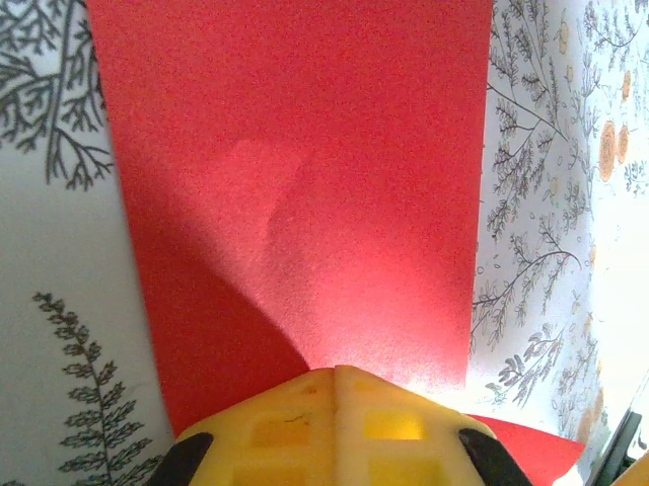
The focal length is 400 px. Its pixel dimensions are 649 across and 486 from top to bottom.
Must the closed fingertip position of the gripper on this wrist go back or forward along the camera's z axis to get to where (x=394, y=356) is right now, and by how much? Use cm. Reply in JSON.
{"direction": "forward", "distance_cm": 2.0}

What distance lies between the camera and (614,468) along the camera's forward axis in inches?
14.07

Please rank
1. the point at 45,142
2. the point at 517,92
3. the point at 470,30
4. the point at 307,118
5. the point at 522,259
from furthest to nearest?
the point at 522,259, the point at 517,92, the point at 470,30, the point at 307,118, the point at 45,142

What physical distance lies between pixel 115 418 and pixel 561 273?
219 mm

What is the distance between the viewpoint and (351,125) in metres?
0.091

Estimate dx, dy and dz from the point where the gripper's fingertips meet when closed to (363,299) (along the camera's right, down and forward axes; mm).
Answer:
(7, -20, 7)

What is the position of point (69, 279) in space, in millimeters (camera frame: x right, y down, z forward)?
(-38, 5, 57)

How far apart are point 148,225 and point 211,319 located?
0.021 meters

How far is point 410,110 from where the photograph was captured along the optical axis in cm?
10.5

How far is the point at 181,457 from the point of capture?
0.192 ft

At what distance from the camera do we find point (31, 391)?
0.056m

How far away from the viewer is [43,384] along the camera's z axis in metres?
0.057

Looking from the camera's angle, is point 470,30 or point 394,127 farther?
point 470,30

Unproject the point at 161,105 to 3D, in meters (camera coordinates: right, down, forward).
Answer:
(-0.026, -0.022, 0.063)

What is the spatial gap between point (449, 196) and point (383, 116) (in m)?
0.039

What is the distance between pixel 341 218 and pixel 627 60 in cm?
28.3

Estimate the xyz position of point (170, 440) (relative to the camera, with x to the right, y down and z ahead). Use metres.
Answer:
(-0.028, 0.036, 0.071)

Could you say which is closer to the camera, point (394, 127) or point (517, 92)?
point (394, 127)

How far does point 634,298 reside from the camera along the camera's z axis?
370 mm

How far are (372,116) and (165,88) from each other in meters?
0.050

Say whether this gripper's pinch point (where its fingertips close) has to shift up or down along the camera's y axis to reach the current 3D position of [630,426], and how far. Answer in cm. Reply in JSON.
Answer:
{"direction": "down", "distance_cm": 15.6}

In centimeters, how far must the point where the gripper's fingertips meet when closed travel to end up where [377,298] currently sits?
2.5

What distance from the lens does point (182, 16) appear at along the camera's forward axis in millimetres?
63

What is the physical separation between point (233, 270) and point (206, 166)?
0.065 ft

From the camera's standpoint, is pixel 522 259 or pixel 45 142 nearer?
pixel 45 142

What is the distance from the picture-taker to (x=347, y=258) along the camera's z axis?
0.313 feet

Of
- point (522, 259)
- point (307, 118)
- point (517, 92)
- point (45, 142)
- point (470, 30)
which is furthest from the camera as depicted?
point (522, 259)
